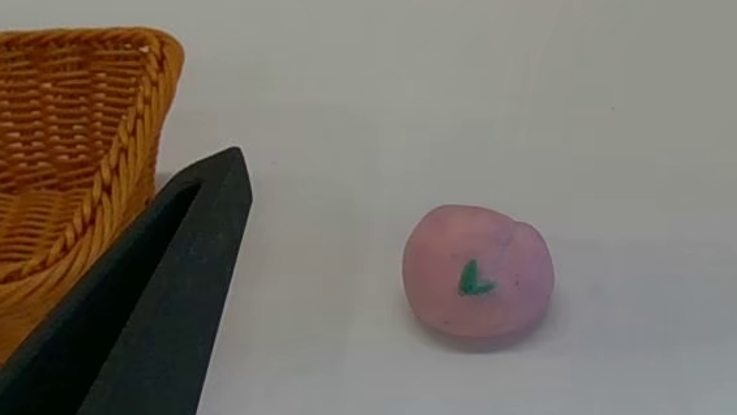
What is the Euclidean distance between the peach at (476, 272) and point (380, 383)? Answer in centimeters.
6.4

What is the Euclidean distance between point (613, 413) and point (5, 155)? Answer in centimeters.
32.7

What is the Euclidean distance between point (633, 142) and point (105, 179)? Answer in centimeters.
25.6

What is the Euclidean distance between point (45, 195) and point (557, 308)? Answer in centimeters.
27.0

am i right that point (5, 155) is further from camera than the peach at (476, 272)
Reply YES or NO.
YES

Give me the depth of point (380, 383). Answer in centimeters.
33.7

